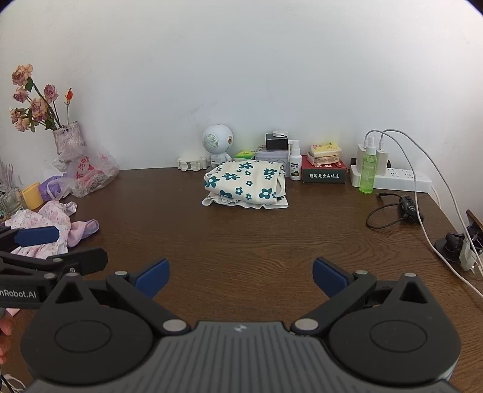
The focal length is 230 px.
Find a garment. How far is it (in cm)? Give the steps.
Location: (252, 183)
Endpoints: (204, 181), (284, 186)
Apparent size = √((284 - 204)² + (186 - 181)²) = 80 px
True size ≈ 15.8 cm
Depth = focal length × true size / apparent size = 230 × 15.8 / 80 = 45.4 cm
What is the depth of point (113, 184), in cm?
65.2
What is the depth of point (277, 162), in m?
0.539
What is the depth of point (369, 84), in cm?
43.9
